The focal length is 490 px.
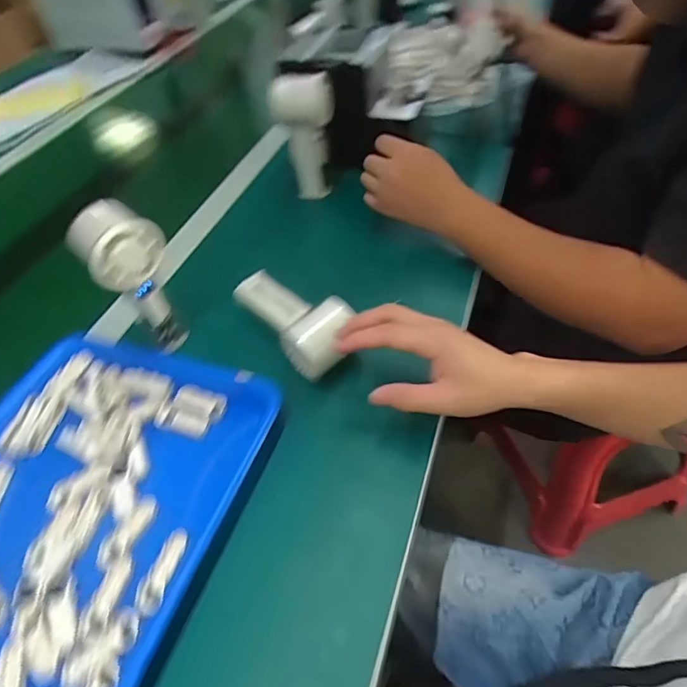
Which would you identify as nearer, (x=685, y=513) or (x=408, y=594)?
(x=408, y=594)

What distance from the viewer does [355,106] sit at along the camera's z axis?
608mm

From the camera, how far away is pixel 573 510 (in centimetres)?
94.3

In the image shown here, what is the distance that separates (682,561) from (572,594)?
0.825m

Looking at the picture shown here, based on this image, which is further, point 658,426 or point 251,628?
point 658,426

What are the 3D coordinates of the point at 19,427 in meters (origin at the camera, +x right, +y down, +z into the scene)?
(-0.289, 0.075, 0.451)

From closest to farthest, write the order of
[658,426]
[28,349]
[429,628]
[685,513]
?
[658,426], [429,628], [28,349], [685,513]

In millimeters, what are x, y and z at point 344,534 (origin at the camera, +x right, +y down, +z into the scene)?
(1, 143, 373)

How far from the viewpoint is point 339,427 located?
427 mm

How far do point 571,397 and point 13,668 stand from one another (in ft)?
1.426

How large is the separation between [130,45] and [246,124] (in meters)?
0.392

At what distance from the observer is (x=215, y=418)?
44.6 centimetres

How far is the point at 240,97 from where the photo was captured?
53.82 inches

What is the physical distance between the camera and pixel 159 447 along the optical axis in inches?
17.02

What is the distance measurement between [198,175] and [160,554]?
5.314 ft

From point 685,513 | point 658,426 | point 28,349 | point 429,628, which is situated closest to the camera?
point 658,426

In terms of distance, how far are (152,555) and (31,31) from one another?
6.891 ft

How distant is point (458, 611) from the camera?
0.473 meters

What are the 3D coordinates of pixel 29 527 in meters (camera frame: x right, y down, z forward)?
(-0.246, 0.144, 0.397)

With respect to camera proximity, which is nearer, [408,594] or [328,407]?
[328,407]

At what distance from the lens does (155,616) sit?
1.131 feet

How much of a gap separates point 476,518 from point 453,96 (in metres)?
0.814

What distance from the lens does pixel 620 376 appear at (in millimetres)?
392
